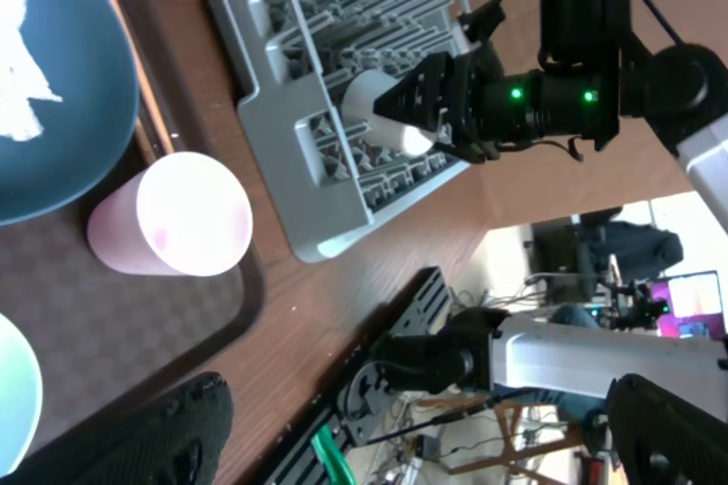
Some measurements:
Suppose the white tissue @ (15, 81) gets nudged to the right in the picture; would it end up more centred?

yes

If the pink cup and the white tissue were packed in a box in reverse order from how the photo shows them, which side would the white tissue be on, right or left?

right

